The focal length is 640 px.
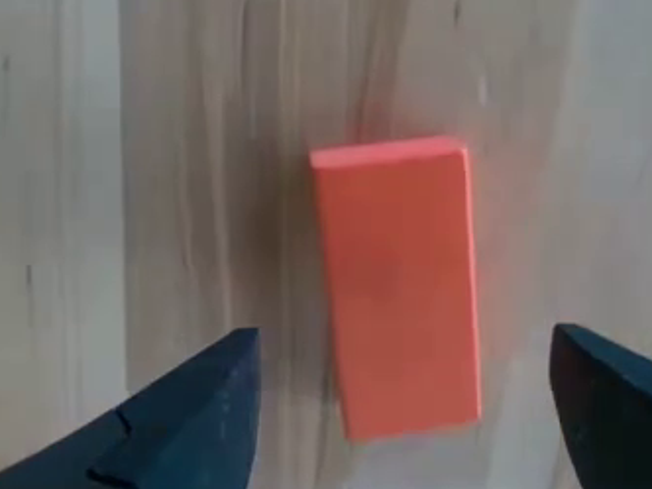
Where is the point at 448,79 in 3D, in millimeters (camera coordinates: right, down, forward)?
(25, -33, 129)

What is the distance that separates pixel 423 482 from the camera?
160mm

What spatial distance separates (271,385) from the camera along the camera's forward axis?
15.0 centimetres

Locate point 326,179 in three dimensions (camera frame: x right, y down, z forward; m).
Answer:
(0.000, -0.012, 0.118)

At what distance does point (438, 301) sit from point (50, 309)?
0.275ft

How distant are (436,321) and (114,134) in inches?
2.94

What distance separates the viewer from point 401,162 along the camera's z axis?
0.385 ft

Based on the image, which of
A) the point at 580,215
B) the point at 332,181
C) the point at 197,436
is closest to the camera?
the point at 197,436

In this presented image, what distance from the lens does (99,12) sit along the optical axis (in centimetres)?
12.2

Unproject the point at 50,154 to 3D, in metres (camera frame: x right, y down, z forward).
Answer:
(-0.055, -0.018, 0.131)

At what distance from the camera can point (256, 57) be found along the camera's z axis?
0.13 meters

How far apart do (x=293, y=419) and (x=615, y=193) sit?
0.09m

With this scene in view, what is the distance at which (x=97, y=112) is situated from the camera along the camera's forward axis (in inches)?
5.05

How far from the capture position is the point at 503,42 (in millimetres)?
127

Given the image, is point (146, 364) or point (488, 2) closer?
point (488, 2)

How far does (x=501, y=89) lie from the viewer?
0.13 m

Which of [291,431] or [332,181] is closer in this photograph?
[332,181]

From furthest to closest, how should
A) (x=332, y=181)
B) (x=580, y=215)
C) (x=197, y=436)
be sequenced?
(x=580, y=215)
(x=332, y=181)
(x=197, y=436)

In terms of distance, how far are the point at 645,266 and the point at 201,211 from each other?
100 millimetres

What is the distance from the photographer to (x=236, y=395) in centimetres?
8.8

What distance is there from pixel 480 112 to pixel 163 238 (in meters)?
0.07

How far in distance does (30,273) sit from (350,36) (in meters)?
0.08
